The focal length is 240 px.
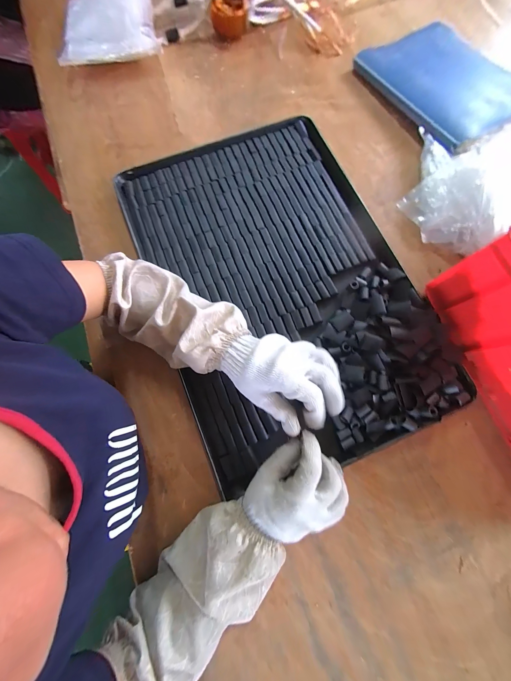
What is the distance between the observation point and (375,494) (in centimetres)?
33.6

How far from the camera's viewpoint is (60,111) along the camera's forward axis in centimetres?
50.4

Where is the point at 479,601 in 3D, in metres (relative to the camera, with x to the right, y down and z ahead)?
(0.294, 0.342, 0.309)

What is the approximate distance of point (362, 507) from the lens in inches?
13.03

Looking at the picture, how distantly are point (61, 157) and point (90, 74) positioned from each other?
0.715ft

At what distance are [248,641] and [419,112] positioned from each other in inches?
35.59

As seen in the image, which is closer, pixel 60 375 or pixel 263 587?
pixel 60 375

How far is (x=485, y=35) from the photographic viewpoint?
1.915 feet

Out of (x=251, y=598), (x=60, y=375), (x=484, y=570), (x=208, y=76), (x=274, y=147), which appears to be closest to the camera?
(x=60, y=375)

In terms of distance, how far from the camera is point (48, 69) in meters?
0.523

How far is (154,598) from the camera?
0.894 feet

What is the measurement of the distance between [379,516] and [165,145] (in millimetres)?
747

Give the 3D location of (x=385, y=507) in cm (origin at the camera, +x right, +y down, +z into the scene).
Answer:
(18.4, 23.7, 33.3)

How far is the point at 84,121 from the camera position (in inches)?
19.52

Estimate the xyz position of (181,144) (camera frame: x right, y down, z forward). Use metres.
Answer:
(-0.152, -0.403, 0.484)

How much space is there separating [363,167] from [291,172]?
0.522 feet

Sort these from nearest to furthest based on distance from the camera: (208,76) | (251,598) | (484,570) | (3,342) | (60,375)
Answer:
(3,342) < (60,375) < (251,598) < (484,570) < (208,76)

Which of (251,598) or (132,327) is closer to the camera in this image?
(251,598)

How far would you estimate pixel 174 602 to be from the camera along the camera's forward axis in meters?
0.260

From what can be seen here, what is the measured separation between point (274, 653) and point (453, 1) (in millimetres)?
1289

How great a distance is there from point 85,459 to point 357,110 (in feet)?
2.467

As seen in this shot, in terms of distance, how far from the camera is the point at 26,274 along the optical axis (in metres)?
0.222
